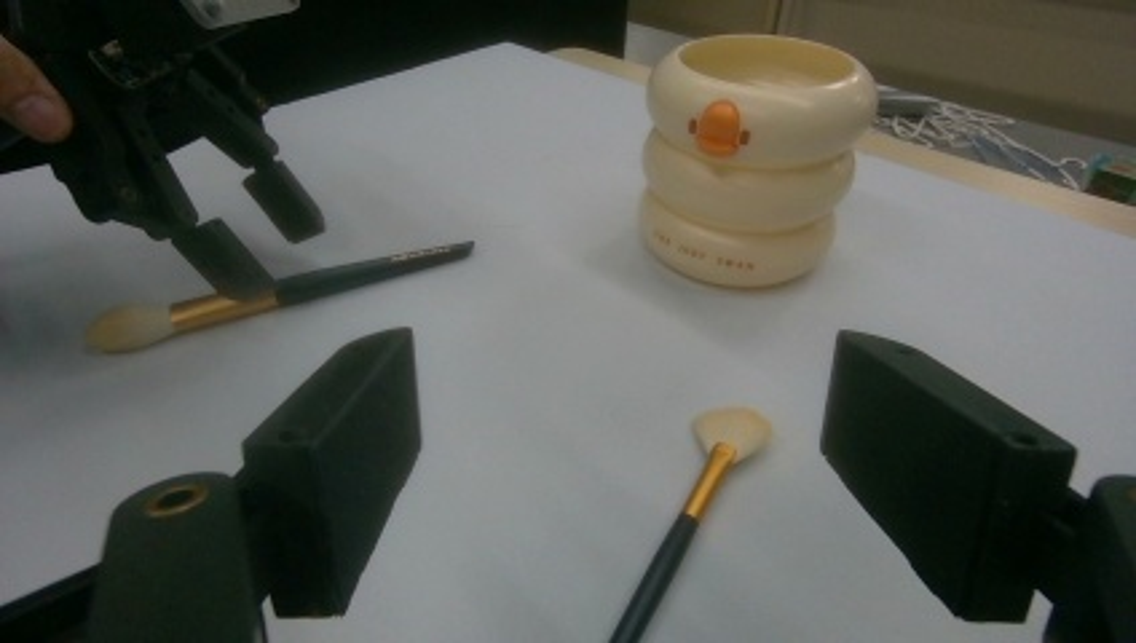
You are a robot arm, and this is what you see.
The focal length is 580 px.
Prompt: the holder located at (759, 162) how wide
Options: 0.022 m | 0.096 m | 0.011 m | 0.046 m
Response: 0.096 m

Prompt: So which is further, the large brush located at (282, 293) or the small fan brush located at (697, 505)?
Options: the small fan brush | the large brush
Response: the large brush

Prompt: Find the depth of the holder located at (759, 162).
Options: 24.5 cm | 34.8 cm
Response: 24.5 cm

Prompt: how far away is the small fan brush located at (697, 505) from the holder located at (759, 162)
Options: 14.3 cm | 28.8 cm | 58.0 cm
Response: 14.3 cm

